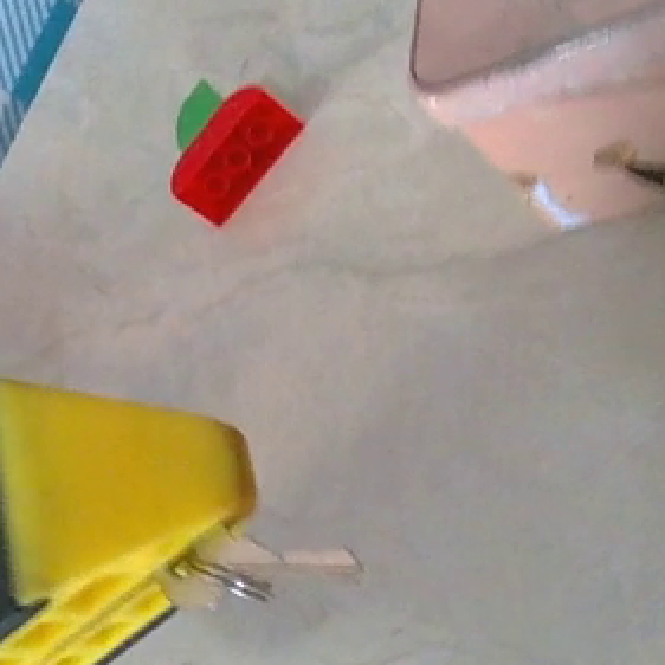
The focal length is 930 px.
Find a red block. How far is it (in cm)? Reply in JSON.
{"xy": [233, 152], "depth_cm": 43.7}
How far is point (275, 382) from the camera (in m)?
0.397
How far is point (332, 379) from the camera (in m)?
0.376
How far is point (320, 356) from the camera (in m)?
0.385
